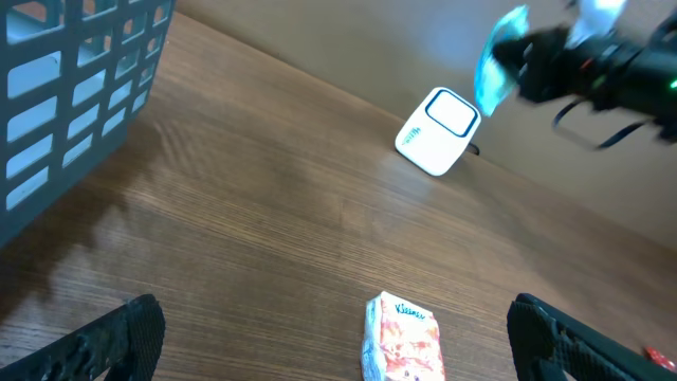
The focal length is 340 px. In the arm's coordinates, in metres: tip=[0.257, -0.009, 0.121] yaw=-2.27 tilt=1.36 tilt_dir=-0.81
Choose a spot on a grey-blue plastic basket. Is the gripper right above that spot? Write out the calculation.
Grey-blue plastic basket: pixel (80, 46)
Where the gripper would land: below the picture
Gap right in the picture ≈ -0.121 m
Gap up in the picture ≈ 0.106 m
Picture right, in the arm's axes = (cos(yaw), sin(yaw)) = (cos(-2.27), sin(-2.27)) = (-0.644, -0.765)
Picture up, in the arm's axes = (-sin(yaw), cos(yaw)) = (0.765, -0.644)
Move = gap right × picture right + gap up × picture up = -0.121 × (-0.644, -0.765) + 0.106 × (0.765, -0.644) = (0.159, 0.024) m
Goal = tip + move = (0.257, -0.009) + (0.159, 0.024) = (0.416, 0.015) m
Length of the move = √(0.159² + 0.024²) = 0.161 m
Lined up (within 0.02 m)? 0.161 ≥ 0.02, so no
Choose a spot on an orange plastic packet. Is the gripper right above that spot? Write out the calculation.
Orange plastic packet: pixel (400, 345)
Where the gripper would land: below the picture
Gap right in the picture ≈ 0.104 m
Gap up in the picture ≈ 0.064 m
Picture right, in the arm's axes = (cos(yaw), sin(yaw)) = (cos(-2.27), sin(-2.27)) = (-0.644, -0.765)
Picture up, in the arm's axes = (-sin(yaw), cos(yaw)) = (0.765, -0.644)
Move = gap right × picture right + gap up × picture up = 0.104 × (-0.644, -0.765) + 0.064 × (0.765, -0.644) = (-0.018, -0.121) m
Goal = tip + move = (0.257, -0.009) + (-0.018, -0.121) = (0.239, -0.130) m
Length of the move = √((-0.018)² + (-0.121)²) = 0.122 m
Lined up (within 0.02 m)? 0.122 ≥ 0.02, so no
